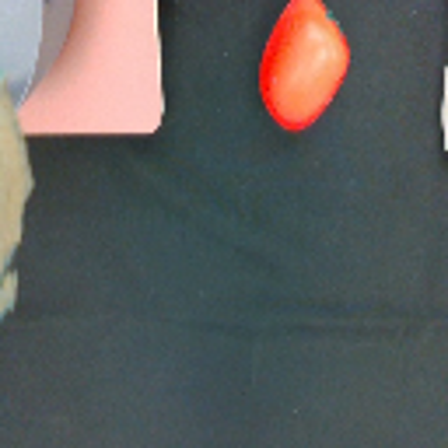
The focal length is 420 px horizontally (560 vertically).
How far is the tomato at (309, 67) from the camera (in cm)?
26.8
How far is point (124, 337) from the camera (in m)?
0.38
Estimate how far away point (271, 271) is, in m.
0.36
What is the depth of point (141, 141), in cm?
32.5
